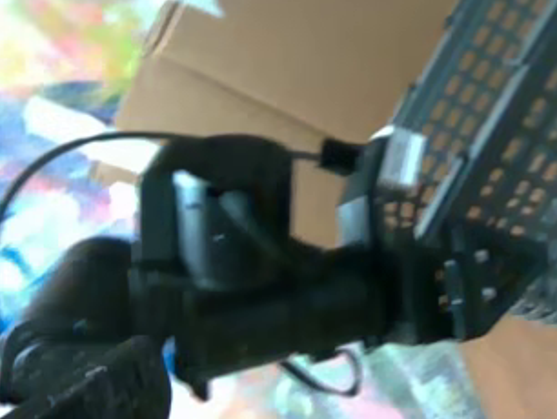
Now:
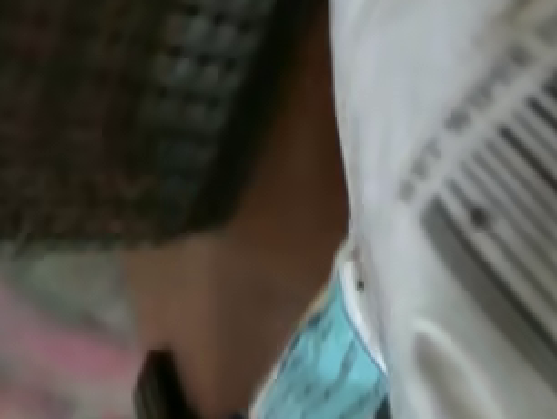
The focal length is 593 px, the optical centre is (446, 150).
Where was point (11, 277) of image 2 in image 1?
hidden
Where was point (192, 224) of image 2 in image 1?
out of view
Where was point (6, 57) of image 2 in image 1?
[549, 148]
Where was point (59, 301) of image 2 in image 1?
[382, 374]
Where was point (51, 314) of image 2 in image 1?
[374, 384]
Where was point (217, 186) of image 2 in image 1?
out of view
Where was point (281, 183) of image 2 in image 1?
out of view
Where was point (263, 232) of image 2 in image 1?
out of view
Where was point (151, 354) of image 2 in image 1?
out of view
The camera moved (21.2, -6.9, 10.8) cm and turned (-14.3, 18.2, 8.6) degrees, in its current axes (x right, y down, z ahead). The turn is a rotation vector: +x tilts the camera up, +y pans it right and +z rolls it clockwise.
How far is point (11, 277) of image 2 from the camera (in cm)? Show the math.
Match in image 1: hidden, so can't triangulate
Depth: about 90.3 cm
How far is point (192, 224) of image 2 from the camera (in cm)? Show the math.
Match in image 1: out of view, so can't triangulate
Depth: about 55.2 cm
